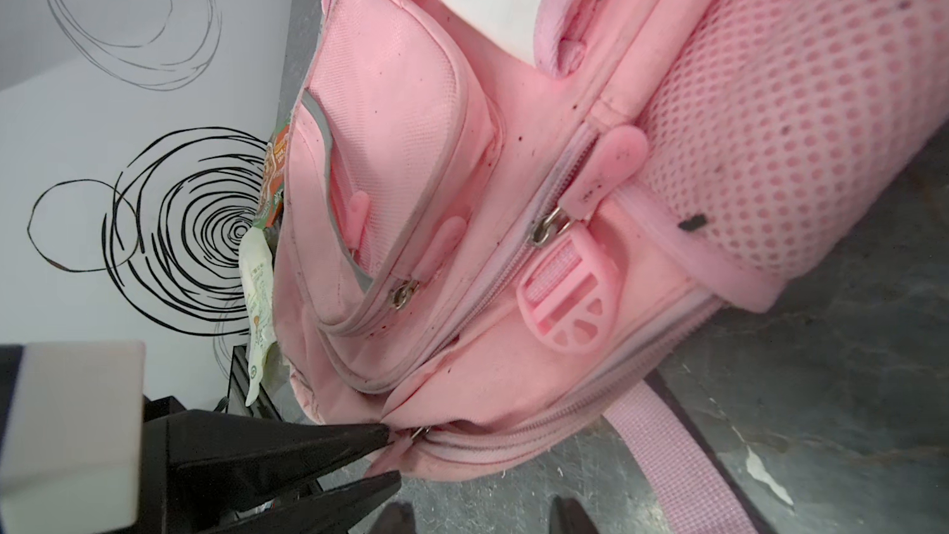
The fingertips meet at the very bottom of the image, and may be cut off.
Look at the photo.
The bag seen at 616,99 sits 4.2 inches from the gripper's fingertips.
